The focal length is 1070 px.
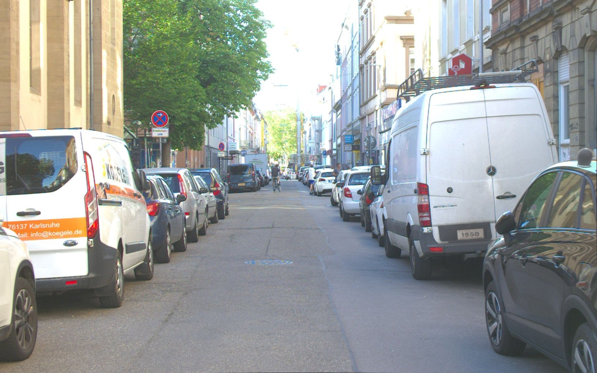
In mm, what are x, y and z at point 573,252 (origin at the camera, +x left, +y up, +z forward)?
(-1683, -419, 6462)

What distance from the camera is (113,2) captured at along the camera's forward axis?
3705 centimetres

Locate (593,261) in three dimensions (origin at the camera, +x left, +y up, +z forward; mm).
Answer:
(-1706, -448, 6115)

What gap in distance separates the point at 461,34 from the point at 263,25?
70.0 feet

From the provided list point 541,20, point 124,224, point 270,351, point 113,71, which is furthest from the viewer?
point 113,71

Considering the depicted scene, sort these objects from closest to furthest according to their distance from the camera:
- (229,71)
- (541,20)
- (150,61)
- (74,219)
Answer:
(74,219) → (541,20) → (150,61) → (229,71)

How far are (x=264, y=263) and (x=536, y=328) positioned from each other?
381 inches

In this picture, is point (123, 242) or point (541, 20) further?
point (541, 20)

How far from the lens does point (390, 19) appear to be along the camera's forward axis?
6170cm

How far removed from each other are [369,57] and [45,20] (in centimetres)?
4885

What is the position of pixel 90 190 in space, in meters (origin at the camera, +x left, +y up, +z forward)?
(2.09, -0.08, 10.79)

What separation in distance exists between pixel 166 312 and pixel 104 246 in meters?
0.99

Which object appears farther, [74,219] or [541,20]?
[541,20]

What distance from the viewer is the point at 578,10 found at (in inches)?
832

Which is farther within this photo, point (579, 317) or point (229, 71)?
point (229, 71)

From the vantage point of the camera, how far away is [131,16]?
41.2 meters

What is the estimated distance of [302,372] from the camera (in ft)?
26.4

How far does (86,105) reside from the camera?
3473 cm

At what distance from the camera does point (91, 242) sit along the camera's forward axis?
10.8 m

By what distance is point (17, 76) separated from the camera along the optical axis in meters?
24.6

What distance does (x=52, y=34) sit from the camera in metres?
30.0

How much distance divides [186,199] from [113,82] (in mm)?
18733

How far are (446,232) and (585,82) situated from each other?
8.12 meters
